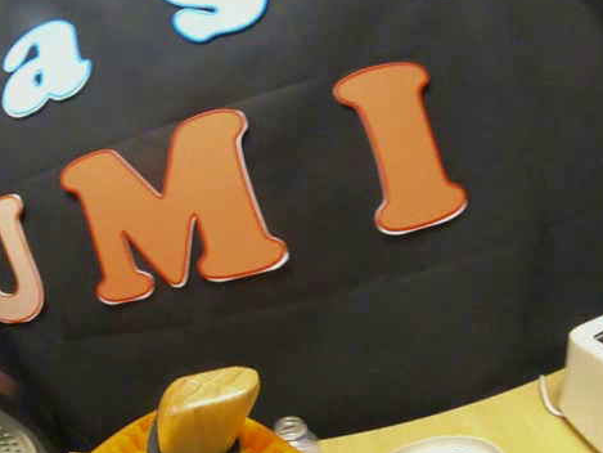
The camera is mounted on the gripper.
For this image, determine the depth of the surface at 331,4.
(A) 25.7 inches (B) 74.7 inches (C) 36.7 inches (D) 52.3 inches

A

Estimate the distance from the camera to the surface at 349,115.
(A) 17.2 inches (B) 26.3 inches

B

How far apart, point to point, are the surface at 37,297 and the surface at 331,4?
(A) 35.1 inches (B) 56.5 inches (C) 90.8 inches (D) 21.8 inches

A

Could you estimate how far the surface at 347,201 is from the camera?
(A) 15.4 inches (B) 26.8 inches

B

